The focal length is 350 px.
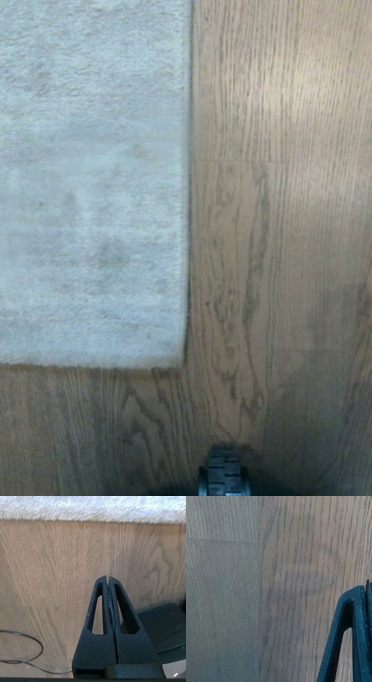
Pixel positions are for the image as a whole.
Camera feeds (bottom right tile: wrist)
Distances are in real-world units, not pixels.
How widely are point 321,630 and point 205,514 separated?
205 millimetres

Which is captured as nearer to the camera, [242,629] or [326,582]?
[326,582]

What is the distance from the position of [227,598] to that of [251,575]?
0.046m

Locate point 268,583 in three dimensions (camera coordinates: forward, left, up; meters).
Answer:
(0.465, 0.013, 0.006)

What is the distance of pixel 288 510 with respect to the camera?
0.433 meters

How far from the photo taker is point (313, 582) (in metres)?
0.453

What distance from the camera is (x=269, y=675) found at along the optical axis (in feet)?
1.659

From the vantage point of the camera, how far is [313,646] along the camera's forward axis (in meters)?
0.478

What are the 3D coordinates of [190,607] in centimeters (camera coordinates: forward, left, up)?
(49.7, 11.7, -2.6)

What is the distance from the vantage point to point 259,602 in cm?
47.5

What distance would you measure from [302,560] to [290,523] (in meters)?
0.047

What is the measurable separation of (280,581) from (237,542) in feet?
0.235

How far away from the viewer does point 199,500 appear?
1.477 feet

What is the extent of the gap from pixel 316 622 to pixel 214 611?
0.137 m

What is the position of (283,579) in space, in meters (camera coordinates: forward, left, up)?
(0.459, -0.007, 0.011)

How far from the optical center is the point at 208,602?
48.9 centimetres

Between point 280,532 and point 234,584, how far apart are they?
3.60 inches

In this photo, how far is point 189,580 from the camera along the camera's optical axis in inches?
19.10

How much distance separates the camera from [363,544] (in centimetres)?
42.6

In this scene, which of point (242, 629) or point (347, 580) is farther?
point (242, 629)
